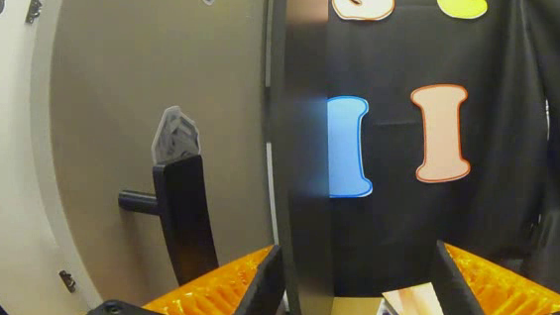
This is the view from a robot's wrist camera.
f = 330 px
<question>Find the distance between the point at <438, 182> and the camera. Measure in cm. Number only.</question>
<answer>73.7</answer>
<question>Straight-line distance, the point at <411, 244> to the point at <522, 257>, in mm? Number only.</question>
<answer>347</answer>
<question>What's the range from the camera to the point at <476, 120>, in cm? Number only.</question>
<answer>69.2</answer>
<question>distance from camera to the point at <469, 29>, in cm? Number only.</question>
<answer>65.8</answer>
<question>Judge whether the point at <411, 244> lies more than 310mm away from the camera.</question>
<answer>Yep.</answer>
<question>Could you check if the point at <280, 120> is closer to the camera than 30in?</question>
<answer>Yep.</answer>
